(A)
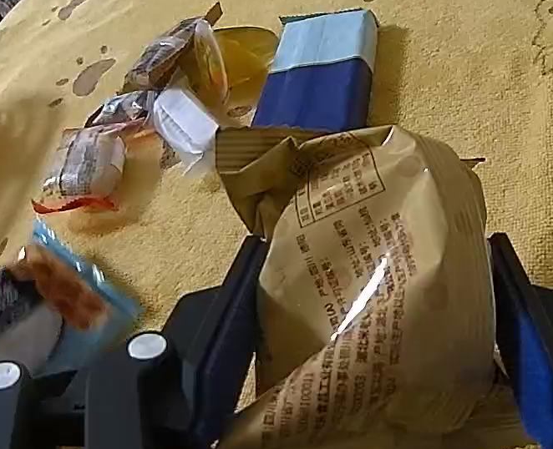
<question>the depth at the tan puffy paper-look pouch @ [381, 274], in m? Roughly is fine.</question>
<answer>0.09</answer>
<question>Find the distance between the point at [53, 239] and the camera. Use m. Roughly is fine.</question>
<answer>0.23</answer>
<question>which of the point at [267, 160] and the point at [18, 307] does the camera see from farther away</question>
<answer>point at [18, 307]</answer>
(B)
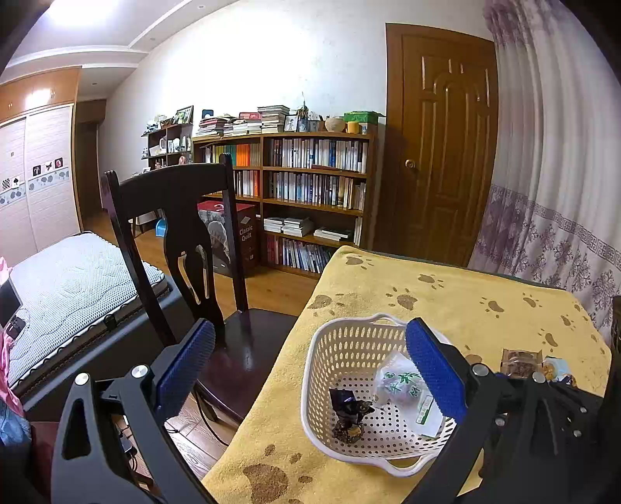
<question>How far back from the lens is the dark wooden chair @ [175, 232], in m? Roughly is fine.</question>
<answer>0.55</answer>
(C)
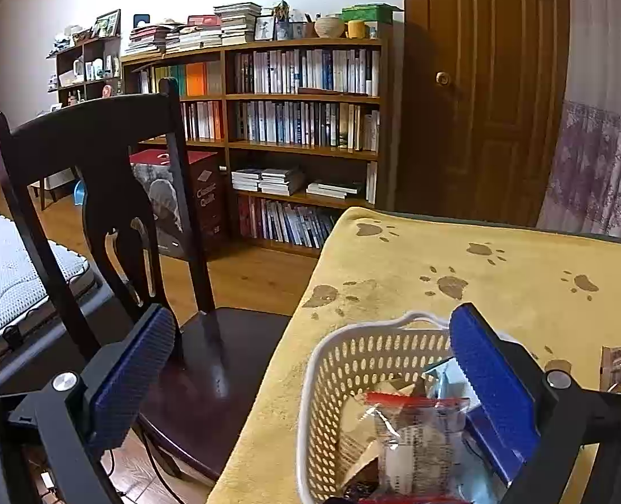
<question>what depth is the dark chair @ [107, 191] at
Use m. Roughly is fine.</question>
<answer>0.53</answer>
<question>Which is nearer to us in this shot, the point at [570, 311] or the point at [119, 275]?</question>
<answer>point at [570, 311]</answer>
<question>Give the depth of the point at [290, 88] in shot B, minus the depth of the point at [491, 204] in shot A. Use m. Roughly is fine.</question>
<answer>1.42</answer>
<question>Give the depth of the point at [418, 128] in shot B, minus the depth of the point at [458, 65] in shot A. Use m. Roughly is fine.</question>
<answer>1.14</answer>
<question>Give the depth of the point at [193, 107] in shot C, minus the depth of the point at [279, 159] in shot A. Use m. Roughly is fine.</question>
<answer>1.67</answer>
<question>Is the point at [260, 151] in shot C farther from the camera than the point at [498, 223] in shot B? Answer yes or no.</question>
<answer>yes</answer>
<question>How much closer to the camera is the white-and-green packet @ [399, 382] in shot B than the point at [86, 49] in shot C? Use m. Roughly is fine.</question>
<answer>1.70</answer>
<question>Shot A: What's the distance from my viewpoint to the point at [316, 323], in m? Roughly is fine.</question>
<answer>0.10</answer>
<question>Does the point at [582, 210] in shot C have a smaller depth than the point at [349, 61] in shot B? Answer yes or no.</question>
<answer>yes</answer>
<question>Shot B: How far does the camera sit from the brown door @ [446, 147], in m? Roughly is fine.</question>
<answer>1.35</answer>
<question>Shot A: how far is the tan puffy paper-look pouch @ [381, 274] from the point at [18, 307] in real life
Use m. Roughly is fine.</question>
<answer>0.17</answer>
